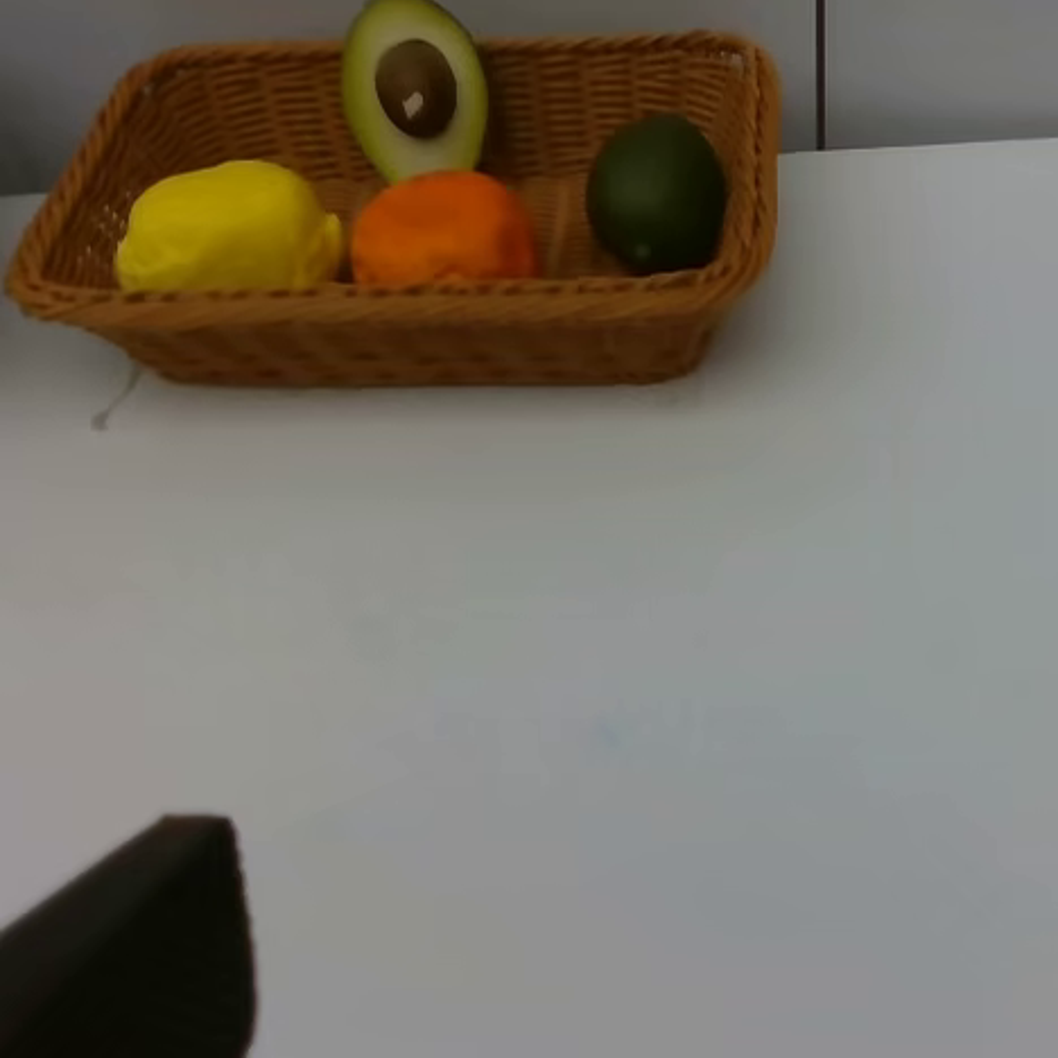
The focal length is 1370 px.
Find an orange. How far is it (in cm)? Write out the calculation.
Location: (439, 227)
Edge pixels: (353, 232), (529, 222)
Size in pixels = √((529 - 353)² + (232 - 222)²) = 176 px
Real size ≈ 6.9 cm
Depth = focal length · real size / size in pixels = 1370 · 6.9 / 176 = 53.7 cm
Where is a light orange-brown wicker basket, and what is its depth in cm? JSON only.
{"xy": [197, 107], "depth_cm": 63.0}
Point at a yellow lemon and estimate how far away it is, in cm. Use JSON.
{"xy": [238, 222], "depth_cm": 54.2}
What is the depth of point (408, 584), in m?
0.48
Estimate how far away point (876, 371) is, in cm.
55.0
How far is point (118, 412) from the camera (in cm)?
55.3
